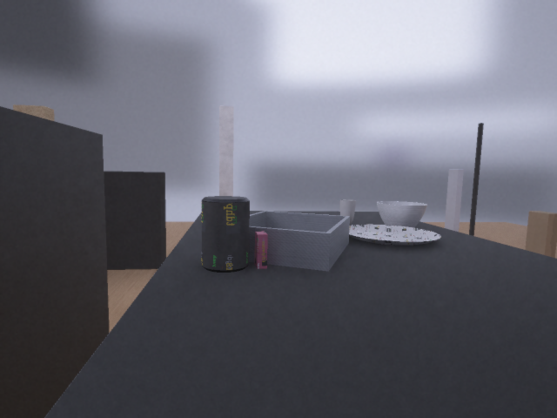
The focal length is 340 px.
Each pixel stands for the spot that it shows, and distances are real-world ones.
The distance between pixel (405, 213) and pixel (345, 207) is 6.9 inches.
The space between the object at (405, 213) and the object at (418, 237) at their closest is 1.0 inches.
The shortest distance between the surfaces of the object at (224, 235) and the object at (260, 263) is 0.4 inches.
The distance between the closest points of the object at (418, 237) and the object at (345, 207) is 4.4 inches.
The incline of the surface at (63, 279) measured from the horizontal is 90 deg.
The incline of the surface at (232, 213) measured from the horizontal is 90 deg.
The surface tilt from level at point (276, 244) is 90 deg.
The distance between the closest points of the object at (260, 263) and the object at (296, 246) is 0.2 inches.
